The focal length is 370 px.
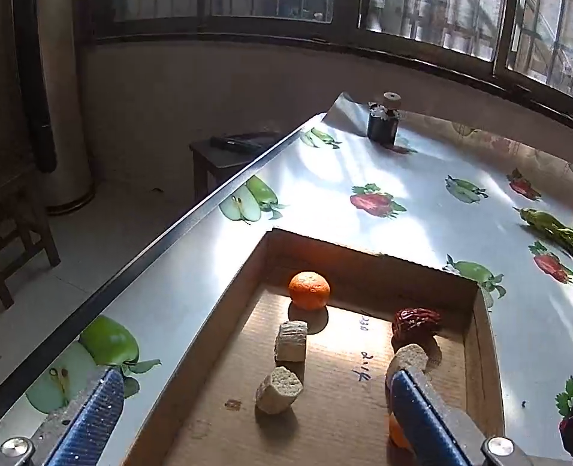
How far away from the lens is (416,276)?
0.311 m

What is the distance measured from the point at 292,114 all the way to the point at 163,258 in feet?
4.035

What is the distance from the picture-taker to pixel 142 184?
1.886 m

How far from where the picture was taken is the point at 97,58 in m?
1.559

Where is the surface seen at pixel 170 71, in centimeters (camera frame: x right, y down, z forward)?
(-50.4, -73.9, 148.9)

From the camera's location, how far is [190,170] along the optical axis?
173.0 centimetres

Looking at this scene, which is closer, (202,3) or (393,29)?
(393,29)

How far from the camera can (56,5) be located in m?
1.214

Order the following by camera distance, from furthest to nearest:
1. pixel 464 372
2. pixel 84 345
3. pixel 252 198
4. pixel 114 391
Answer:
pixel 252 198
pixel 464 372
pixel 84 345
pixel 114 391

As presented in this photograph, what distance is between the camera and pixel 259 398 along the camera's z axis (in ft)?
0.707

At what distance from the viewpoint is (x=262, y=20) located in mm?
1395

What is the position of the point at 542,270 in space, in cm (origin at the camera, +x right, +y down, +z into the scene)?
(33.4, 4.0, 39.3)

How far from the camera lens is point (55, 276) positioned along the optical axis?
52.18 inches

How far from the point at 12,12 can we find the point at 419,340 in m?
1.892

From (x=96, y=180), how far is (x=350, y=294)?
6.855 ft

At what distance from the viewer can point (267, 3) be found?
141.8 cm

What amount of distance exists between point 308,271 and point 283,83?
1.231 meters

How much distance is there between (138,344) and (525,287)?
406 mm

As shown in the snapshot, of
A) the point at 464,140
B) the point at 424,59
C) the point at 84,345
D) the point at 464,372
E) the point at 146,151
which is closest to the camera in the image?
the point at 84,345

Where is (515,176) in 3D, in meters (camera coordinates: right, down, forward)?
(0.460, -0.122, 0.633)

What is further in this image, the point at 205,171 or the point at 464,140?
the point at 205,171

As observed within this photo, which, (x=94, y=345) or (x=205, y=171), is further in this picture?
(x=205, y=171)

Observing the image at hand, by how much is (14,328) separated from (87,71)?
4.379 feet
